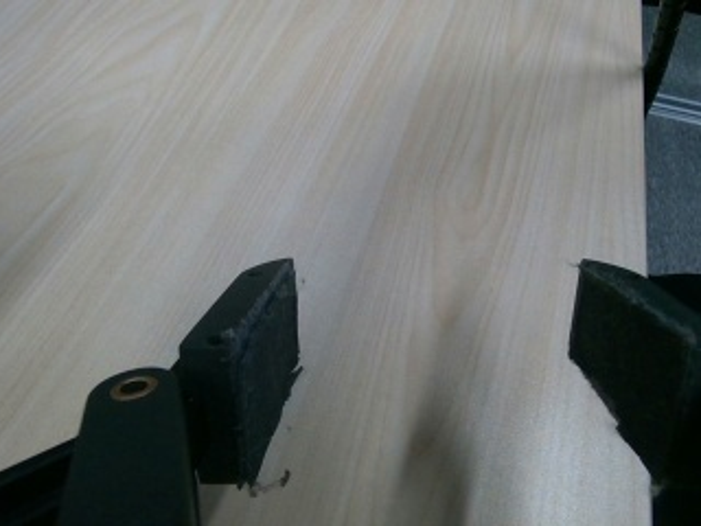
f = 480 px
> Judge whether the spot at pixel 299,459 lies more than 10 cm away from the camera. True or false?
true
> From the camera, how far is the spot at pixel 373,270, in centimeters? A rough figure will do. Answer in a sentence.
Its depth is about 17 cm.
> Find the distance between the spot at pixel 156,101 and the camera. (in centimeters) A rough figure will do. Tell me briefly.
22 cm, roughly.
> Camera-to-spot at pixel 331,452 range, in centimeters? A rough figure will do. Tell me briefly.
14 cm or so.
> please estimate depth for the spot at pixel 154,180
(in centimeters) A rough figure will do. Tell me briefly.
20 cm, roughly.
> Camera-to-spot at pixel 533,250 range, in centimeters? A rough figure will do. Tell me briefly.
About 17 cm.
